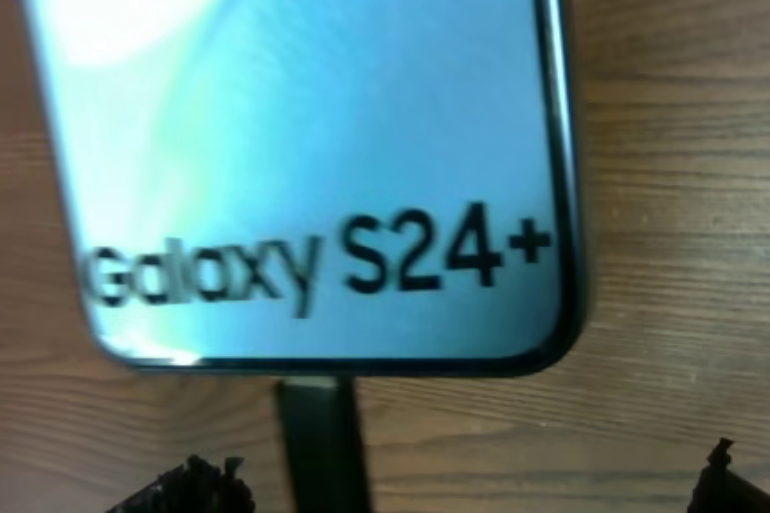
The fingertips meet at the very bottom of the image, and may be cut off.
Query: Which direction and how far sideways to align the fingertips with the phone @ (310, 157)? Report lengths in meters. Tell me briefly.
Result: My estimate is 0.017 m left.
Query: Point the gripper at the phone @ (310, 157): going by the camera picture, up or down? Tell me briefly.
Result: Camera frame says up.
